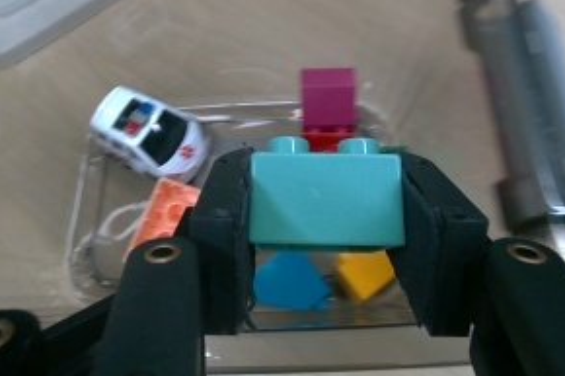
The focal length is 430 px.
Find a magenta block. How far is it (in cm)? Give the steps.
Location: (328, 96)
Endpoints: (328, 69), (328, 131)
Apparent size = 131 - 69 = 62 px
True size: about 3.6 cm
Depth = focal length * true size / apparent size = 430 * 3.6 / 62 = 25.0 cm
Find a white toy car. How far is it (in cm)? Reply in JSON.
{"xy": [149, 129], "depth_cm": 23.1}
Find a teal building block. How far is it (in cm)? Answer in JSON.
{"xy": [328, 199], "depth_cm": 8.9}
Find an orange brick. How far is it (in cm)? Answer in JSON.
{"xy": [168, 209], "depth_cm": 22.9}
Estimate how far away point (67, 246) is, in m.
0.25
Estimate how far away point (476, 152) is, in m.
0.16
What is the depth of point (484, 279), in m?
0.07
